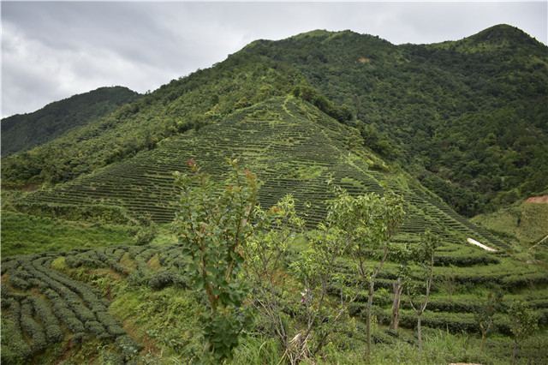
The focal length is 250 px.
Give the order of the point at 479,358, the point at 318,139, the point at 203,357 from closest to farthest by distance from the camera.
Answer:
the point at 203,357 → the point at 479,358 → the point at 318,139

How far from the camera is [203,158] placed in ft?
153

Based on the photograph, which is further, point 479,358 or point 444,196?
point 444,196

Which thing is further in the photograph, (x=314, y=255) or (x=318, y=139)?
(x=318, y=139)

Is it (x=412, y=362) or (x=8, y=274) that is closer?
(x=412, y=362)

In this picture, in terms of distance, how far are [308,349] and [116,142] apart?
67.4m

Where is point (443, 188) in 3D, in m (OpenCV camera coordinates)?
(41.36, 1.57, 61.19)

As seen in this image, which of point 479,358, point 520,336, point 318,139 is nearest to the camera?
point 479,358

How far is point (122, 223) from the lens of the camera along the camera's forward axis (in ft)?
102

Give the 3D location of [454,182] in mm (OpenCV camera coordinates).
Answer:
(50607, -120, 70250)

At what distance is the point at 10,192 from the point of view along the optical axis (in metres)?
43.1

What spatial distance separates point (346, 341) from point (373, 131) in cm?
6669

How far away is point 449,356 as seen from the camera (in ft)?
18.1

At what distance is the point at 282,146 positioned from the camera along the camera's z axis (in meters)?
50.2

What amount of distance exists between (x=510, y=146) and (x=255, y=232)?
97.7 m

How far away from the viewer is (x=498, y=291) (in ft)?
37.4

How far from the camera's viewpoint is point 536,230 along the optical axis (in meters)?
35.6

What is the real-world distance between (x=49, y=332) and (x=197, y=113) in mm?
64065

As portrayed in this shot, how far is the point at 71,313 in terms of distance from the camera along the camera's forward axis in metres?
12.6

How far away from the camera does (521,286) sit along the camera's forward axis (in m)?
17.8

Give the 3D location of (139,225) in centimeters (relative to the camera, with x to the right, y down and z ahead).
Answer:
(-1638, 525, 3039)

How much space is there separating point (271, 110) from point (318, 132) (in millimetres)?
14857

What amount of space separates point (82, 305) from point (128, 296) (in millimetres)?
2205
